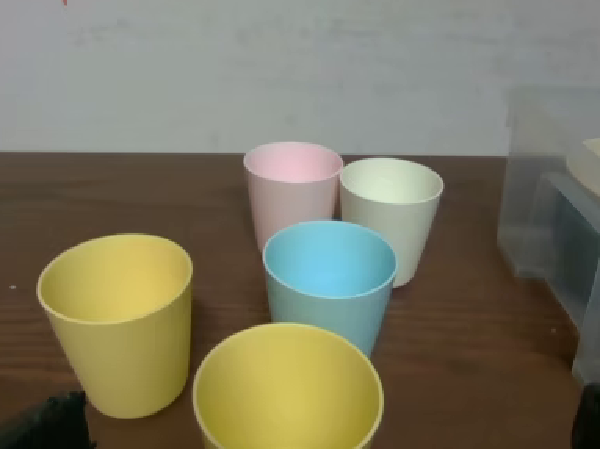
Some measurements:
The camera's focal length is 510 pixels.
Along the camera's viewing axis, the spot at (137, 244) is 29.3 centimeters out.
The spot at (351, 307) has a depth from the camera of 26.3 centimeters.
The scene depth at the spot at (290, 19) is 52.7 centimeters.
The z-distance from the camera to the spot at (231, 193) is 52.4 centimeters.
Of the spot at (342, 280) and the spot at (206, 14), nearest the camera position is the spot at (342, 280).
In camera coordinates, the spot at (218, 323) has a depth of 36.0 centimeters.
The distance from the spot at (231, 193) to the spot at (218, 323) is 19.3 centimeters.
